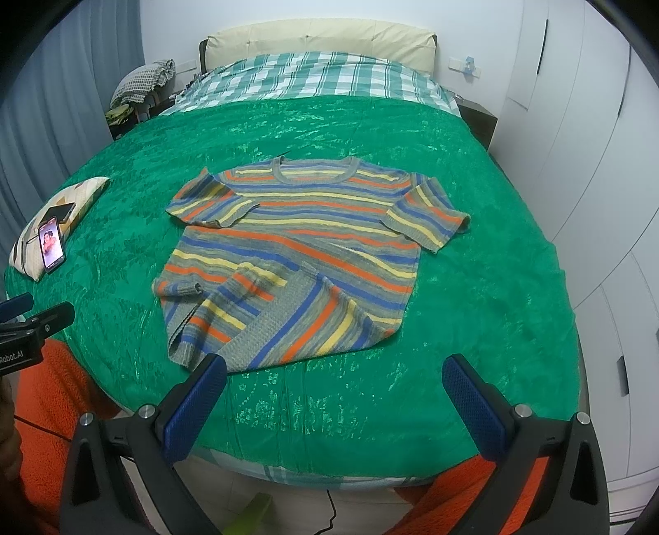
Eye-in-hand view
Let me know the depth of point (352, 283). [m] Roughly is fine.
It's about 0.33 m away.

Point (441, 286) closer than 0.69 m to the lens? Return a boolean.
true

